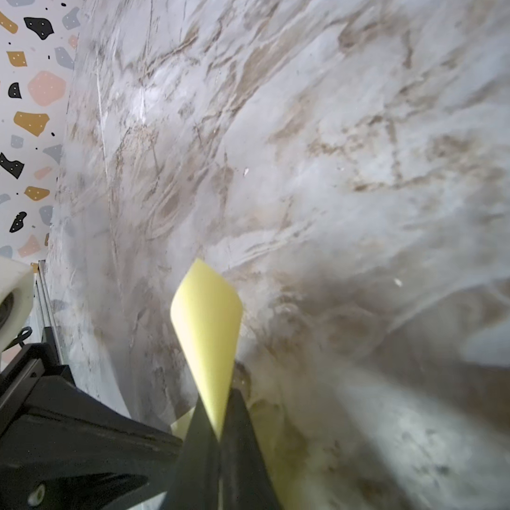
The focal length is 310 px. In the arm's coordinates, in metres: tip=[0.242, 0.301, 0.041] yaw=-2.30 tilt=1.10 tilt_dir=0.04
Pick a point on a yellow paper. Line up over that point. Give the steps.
Yellow paper: at (201, 331)
Where the gripper would land: (287, 393)
Error right in the image ≈ -0.002 m
Error up in the image ≈ 0.020 m
Image right, in the arm's axes = (cos(yaw), sin(yaw)) = (cos(-2.30), sin(-2.30)) = (-0.666, -0.746)
Image up, in the arm's axes = (-sin(yaw), cos(yaw)) = (0.746, -0.666)
Move = error right × image right + error up × image up = -0.002 × (-0.666, -0.746) + 0.020 × (0.746, -0.666) = (0.016, -0.012) m
Goal = tip + move = (0.242, 0.301) + (0.016, -0.012) = (0.258, 0.289) m
Length of the move = √(0.016² + (-0.012)²) = 0.02000 m
Lined up before the move (within 0.02 m)? 0.02000 ≥ 0.02, so no
